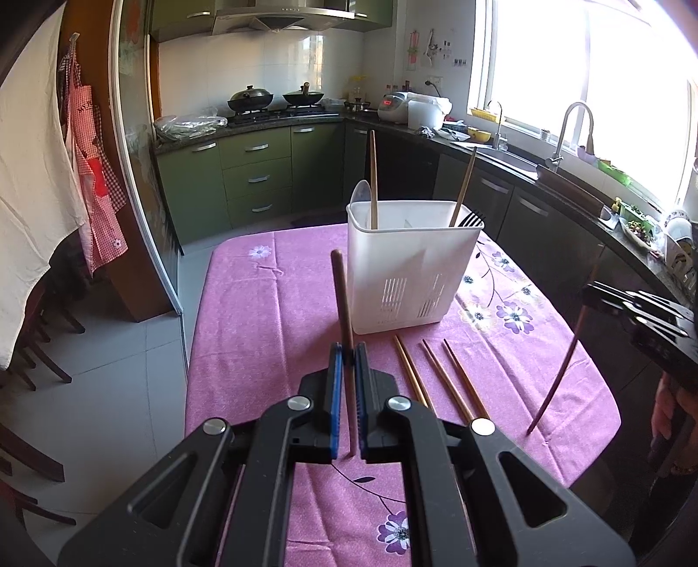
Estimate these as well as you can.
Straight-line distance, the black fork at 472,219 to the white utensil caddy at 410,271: 0.10 m.
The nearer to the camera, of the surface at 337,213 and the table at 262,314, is the table at 262,314.
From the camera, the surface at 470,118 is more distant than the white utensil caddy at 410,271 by 1.05 m.
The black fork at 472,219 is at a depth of 0.27 m.
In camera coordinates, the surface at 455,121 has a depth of 1.27 m.
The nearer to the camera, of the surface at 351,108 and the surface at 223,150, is the surface at 223,150.
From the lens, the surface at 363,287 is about 0.28 m away.
